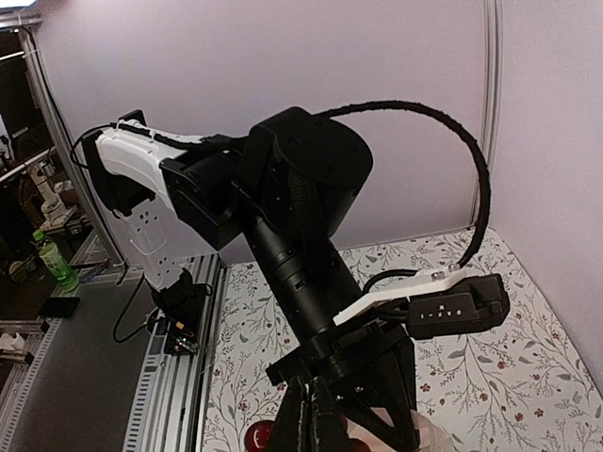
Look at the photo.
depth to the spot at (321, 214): 7.0in
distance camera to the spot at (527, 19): 17.2in
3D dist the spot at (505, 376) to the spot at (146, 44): 36.6in
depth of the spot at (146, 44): 21.0in
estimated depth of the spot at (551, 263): 20.8in
